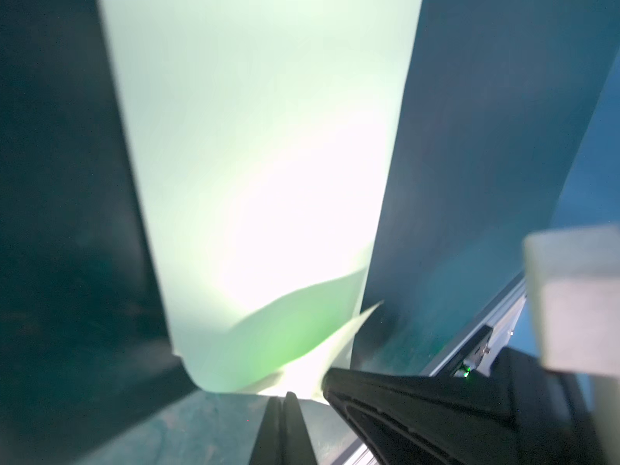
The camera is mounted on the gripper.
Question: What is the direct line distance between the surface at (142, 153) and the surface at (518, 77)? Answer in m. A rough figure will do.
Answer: 0.23 m

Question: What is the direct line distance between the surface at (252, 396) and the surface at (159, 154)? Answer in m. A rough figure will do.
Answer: 0.10 m

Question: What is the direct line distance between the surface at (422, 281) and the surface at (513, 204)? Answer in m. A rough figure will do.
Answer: 0.15 m

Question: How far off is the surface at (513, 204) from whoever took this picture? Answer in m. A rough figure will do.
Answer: 0.28 m

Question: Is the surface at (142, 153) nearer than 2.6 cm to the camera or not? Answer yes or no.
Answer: no

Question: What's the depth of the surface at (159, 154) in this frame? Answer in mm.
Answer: 62 mm

